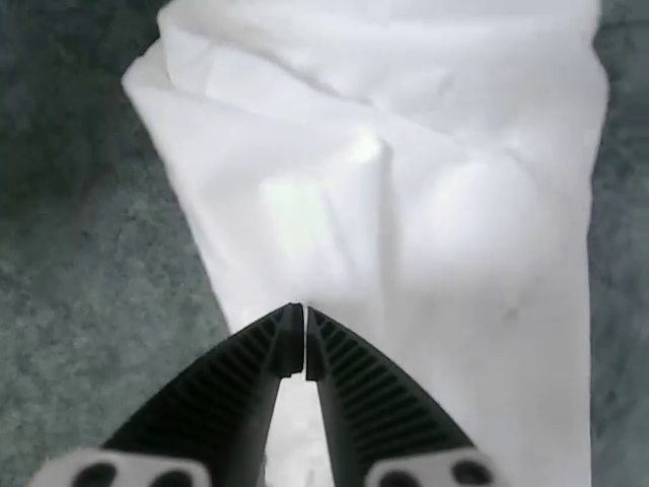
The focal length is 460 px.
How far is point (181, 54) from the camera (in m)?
0.122
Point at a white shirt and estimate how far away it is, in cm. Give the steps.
Position in the image: (426, 202)
Opposite edges: (197, 243), (586, 243)
Span in the image = 586 - 197 = 389 px
Physical span ≈ 12.5 cm
Distance = focal length × physical span / span in the image = 460 × 12.5 / 389 = 14.8 cm
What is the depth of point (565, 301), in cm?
15.7
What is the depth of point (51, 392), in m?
0.176
